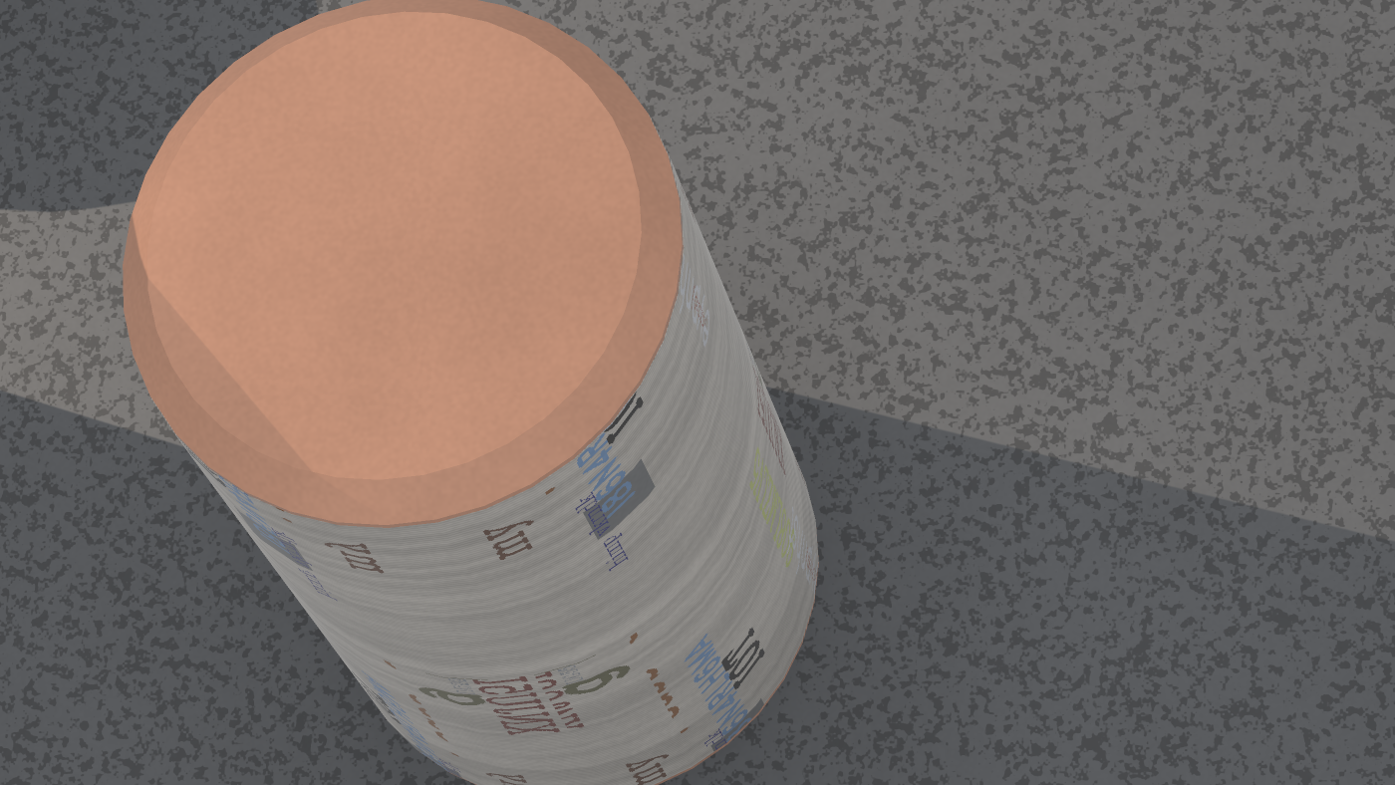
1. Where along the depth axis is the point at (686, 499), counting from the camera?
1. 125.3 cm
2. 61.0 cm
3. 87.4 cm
2
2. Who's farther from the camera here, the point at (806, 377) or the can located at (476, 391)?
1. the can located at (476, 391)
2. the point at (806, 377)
2
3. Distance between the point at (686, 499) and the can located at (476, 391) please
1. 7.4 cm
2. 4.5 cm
2
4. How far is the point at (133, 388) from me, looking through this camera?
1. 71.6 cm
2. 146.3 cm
1
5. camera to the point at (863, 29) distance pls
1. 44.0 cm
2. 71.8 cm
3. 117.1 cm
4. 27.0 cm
2
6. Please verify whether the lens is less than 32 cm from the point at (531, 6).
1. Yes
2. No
2
